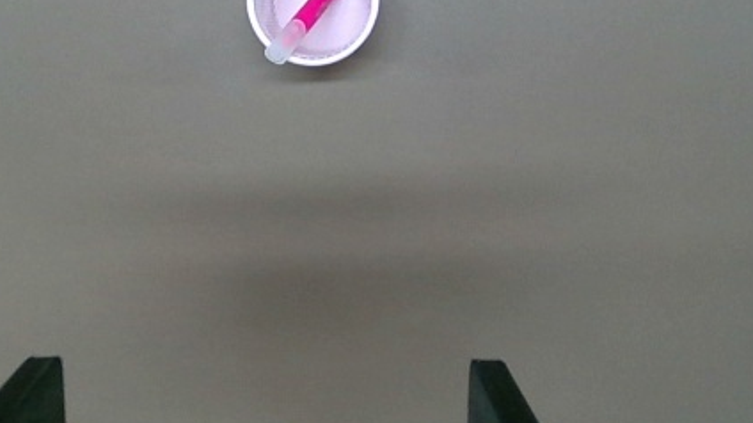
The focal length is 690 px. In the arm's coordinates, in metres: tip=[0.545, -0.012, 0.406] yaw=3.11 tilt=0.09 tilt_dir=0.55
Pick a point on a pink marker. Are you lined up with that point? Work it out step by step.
Pink marker: at (285, 43)
Where the gripper would land: (339, 119)
Error right in the picture ~ -0.032 m
Error up in the picture ~ 0.067 m
Picture right, in the arm's axes = (cos(yaw), sin(yaw)) = (cos(3.11), sin(3.11)) = (-1.000, 0.032)
Picture up, in the arm's axes = (-sin(yaw), cos(yaw)) = (-0.032, -1.000)
Move = error right * picture right + error up * picture up = -0.032 * (-1.000, 0.032) + 0.067 * (-0.032, -1.000) = (0.030, -0.068) m
Goal = tip + move = (0.545, -0.012) + (0.030, -0.068) = (0.575, -0.080) m
Distance to move = sqrt(0.030**2 + (-0.068)**2) = 0.074 m
Lined up (within 0.02 m)? 0.074 >= 0.02, so no
